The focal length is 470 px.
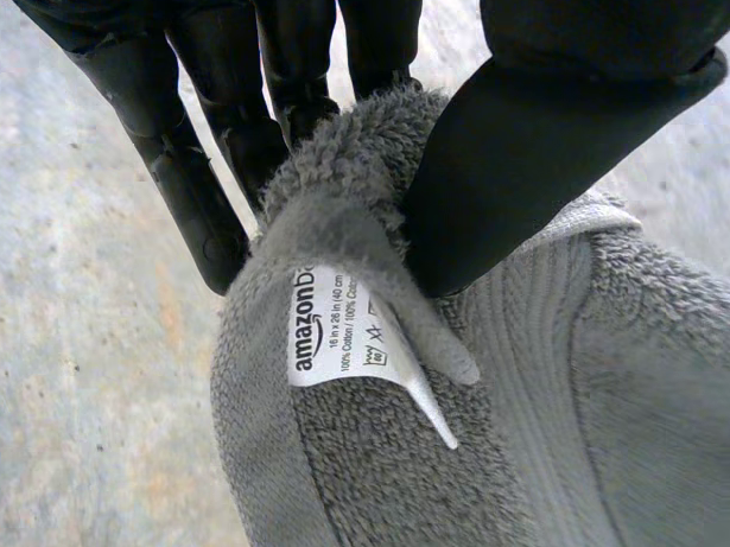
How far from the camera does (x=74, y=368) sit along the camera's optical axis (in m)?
0.509

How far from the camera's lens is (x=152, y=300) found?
0.542 m

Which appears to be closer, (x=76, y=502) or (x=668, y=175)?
(x=76, y=502)

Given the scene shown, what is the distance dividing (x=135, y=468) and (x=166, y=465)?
0.031 m

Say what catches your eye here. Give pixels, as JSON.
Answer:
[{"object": "white label", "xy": [338, 329]}]

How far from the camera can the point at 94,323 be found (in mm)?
525

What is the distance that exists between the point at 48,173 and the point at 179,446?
1.209 feet

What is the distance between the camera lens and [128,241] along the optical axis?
0.557 meters

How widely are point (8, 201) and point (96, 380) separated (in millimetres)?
245

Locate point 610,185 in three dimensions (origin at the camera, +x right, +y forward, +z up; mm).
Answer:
(362, 685, 129)

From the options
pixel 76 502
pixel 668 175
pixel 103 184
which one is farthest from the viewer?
pixel 668 175

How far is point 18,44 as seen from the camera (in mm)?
605

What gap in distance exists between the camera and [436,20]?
0.774m

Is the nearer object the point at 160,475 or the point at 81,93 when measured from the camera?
the point at 160,475

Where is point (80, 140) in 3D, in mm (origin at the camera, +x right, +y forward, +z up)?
(-359, 584, 168)

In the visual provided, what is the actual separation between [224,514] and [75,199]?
40.8 cm

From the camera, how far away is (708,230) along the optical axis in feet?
2.217

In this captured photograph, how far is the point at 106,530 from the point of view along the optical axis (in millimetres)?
467
